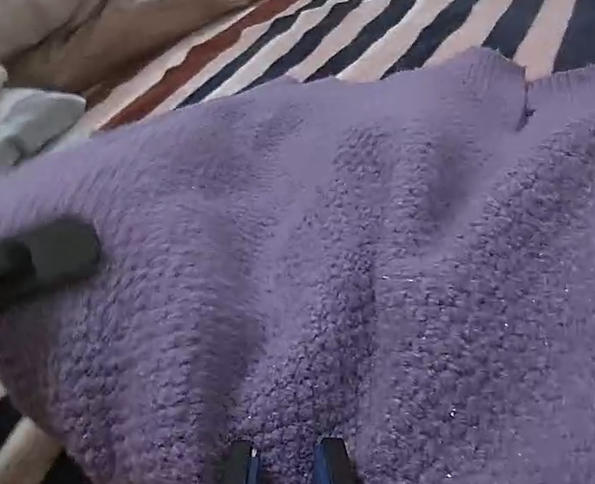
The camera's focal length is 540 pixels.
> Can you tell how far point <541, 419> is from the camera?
about 10.7 centimetres
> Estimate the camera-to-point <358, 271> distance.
about 13.9 centimetres
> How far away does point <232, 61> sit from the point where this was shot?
about 54.4 centimetres
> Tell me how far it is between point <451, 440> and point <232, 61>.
about 50.4 centimetres
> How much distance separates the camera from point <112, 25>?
about 67.3 centimetres
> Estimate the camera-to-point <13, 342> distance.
about 13.1 centimetres
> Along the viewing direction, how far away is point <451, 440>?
about 11.1 centimetres
